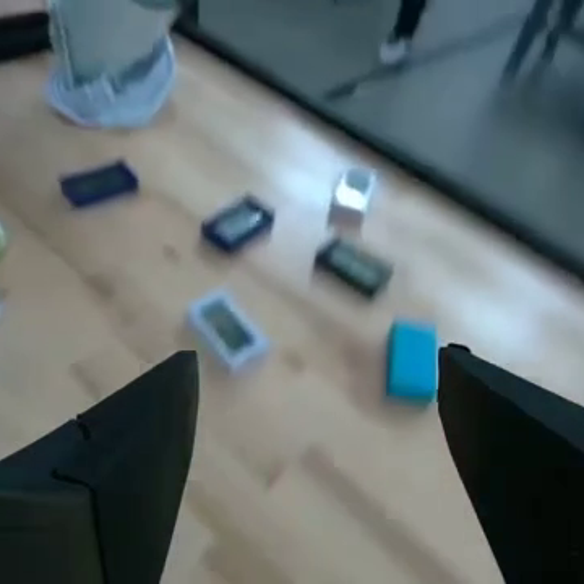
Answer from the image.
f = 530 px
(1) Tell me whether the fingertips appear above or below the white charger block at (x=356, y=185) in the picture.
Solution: below
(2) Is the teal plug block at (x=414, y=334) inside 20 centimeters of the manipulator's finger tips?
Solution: no
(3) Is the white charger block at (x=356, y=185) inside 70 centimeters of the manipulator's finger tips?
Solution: yes
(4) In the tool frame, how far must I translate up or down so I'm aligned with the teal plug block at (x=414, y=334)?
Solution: 12.3 centimeters down
